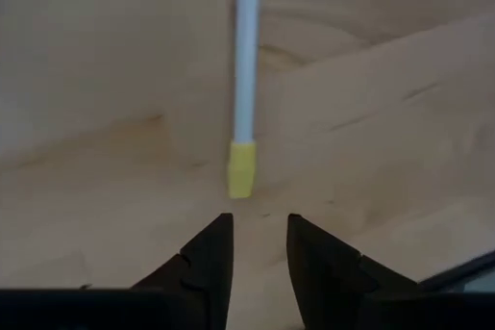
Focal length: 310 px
the yellow-green eraser near (242, 160) distance (gripper tips)	3.8 cm.
